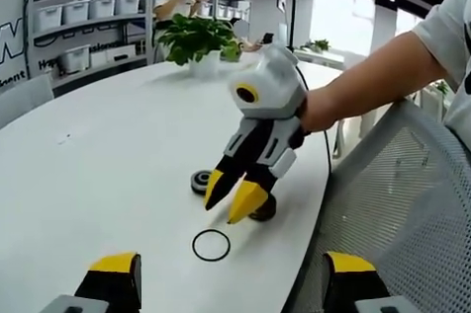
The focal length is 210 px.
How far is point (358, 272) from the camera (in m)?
0.08
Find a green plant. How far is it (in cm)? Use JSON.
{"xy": [190, 38], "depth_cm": 75.1}
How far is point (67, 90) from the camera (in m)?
1.74
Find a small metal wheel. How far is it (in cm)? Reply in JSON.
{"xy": [267, 210], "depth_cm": 26.0}
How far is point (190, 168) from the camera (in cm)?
34.7
